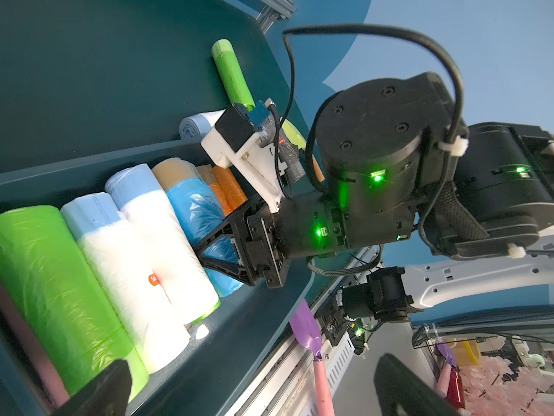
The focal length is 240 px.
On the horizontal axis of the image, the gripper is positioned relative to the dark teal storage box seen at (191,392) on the right.
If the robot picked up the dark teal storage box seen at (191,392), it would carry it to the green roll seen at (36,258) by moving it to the left in the frame.
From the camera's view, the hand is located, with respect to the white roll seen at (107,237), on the right.
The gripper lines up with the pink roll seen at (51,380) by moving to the left.
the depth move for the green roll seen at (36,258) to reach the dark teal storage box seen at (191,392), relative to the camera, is farther
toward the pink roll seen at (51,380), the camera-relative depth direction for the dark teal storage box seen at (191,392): closer
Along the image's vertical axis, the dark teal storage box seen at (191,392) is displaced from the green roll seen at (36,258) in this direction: down.
